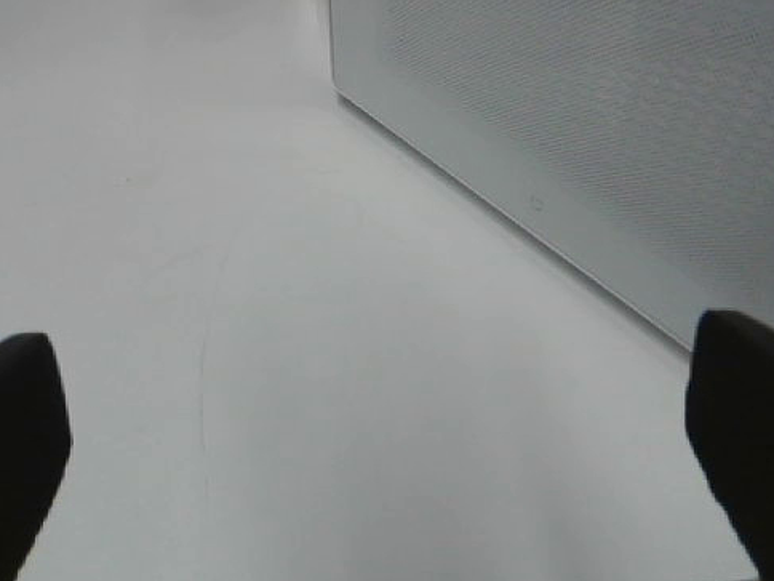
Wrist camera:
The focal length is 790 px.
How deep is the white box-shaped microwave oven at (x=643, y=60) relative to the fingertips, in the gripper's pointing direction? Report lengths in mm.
About 207 millimeters.
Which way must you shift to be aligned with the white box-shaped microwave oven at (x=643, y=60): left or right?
Right.
